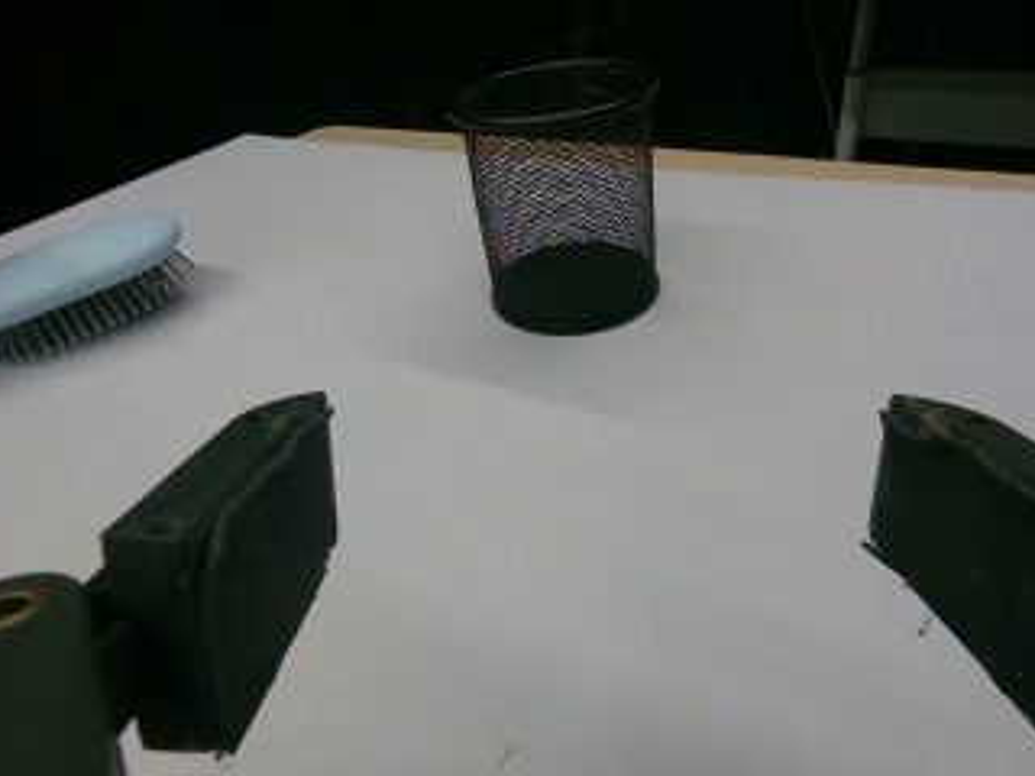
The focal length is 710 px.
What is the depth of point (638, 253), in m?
0.312
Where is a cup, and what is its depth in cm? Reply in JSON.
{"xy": [551, 121], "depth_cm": 25.9}
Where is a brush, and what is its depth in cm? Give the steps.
Pixel: (79, 286)
Edges: (33, 246), (69, 347)
Apparent size = √((69 - 33)² + (347 - 246)²) = 107 px
Real size ≈ 5.6 cm
Distance from the camera = focal length × real size / apparent size = 710 × 5.6 / 107 = 37.2 cm
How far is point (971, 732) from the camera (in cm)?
16.5
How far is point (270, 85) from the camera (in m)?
1.483
